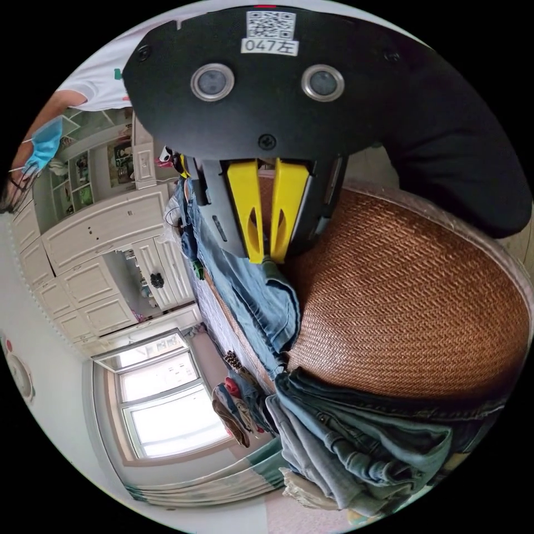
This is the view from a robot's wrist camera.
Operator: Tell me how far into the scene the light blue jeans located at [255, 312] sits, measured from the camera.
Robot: 33.8 cm
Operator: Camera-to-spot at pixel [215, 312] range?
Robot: 123.2 cm
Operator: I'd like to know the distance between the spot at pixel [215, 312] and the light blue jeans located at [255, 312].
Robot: 102.2 cm
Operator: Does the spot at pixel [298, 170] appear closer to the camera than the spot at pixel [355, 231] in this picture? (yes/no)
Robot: Yes
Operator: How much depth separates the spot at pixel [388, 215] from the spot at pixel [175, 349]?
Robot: 216.4 cm
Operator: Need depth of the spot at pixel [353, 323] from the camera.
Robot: 13.7 cm
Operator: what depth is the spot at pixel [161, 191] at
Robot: 132.9 cm
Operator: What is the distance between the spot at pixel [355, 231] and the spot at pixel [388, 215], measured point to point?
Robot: 3.3 cm
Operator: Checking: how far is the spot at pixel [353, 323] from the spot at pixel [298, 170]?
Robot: 14.7 cm
